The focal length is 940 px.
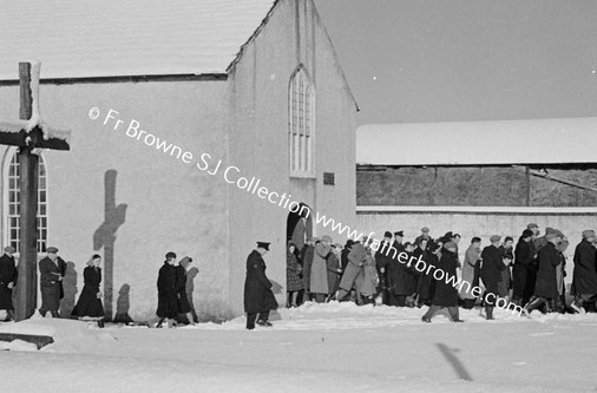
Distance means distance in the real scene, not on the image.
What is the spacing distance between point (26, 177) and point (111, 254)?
643cm

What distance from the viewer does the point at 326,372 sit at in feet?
25.5

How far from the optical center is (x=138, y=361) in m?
8.26

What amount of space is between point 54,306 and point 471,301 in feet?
27.6

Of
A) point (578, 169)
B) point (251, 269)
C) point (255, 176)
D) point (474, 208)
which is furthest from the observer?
point (578, 169)

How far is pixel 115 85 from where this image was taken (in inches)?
741

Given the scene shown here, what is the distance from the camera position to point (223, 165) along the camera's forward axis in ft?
59.8

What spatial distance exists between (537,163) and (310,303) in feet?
65.8

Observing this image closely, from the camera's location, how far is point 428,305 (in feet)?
65.0

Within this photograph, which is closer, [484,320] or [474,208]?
[484,320]

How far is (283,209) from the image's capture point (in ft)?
67.6

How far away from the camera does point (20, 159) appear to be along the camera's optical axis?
12447mm

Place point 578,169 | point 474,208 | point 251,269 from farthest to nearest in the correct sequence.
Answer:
point 578,169, point 474,208, point 251,269

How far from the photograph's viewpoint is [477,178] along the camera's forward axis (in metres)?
39.0

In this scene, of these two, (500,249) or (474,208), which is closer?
(500,249)

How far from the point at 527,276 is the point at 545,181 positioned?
66.3 ft

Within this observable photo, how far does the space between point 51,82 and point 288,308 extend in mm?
6849

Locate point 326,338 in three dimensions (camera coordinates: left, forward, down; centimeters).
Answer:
(-44, 1492, 225)

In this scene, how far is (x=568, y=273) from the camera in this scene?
86.6 ft

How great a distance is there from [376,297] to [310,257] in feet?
7.92

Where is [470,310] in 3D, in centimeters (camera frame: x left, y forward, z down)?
(-352, 1922, 235)

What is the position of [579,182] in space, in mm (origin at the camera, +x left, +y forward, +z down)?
(-11284, 37632, -568)
